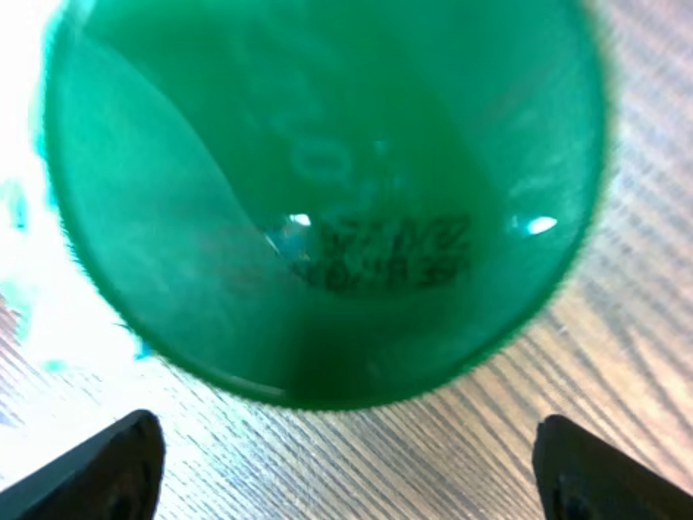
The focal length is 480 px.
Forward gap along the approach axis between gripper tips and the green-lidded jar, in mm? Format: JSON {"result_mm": 40}
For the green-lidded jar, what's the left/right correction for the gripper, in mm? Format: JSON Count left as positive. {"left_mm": 7}
